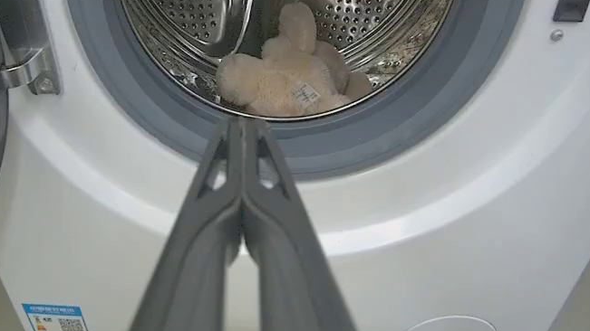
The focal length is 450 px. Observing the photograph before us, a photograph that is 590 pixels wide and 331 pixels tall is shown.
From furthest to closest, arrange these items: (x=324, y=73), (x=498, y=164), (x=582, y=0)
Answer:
1. (x=324, y=73)
2. (x=498, y=164)
3. (x=582, y=0)

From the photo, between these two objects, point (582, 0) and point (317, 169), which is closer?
point (582, 0)

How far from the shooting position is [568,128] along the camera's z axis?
0.375m

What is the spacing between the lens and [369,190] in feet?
1.418

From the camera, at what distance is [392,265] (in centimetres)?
46.4

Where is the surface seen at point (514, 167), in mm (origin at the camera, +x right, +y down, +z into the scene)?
(189, 1, 403)

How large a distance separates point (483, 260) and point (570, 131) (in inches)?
6.07

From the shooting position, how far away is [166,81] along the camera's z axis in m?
0.436

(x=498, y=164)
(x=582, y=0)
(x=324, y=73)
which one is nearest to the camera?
(x=582, y=0)

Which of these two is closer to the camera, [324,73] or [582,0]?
[582,0]

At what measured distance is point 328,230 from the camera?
458mm

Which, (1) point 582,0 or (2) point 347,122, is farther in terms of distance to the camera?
(2) point 347,122

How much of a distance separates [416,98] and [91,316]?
1.407ft

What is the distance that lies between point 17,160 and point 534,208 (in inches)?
18.37

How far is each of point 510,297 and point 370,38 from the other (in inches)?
17.10

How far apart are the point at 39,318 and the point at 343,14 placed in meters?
0.611

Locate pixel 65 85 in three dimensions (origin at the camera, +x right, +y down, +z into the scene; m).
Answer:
(-0.195, -0.067, 0.353)

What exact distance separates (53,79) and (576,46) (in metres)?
0.420

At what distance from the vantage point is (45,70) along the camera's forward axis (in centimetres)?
33.7

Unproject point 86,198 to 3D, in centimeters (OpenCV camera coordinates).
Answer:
(-19.5, 3.2, 40.2)

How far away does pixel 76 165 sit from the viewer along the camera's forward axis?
1.288 ft

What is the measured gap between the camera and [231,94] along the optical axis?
550mm

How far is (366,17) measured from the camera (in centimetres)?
72.3
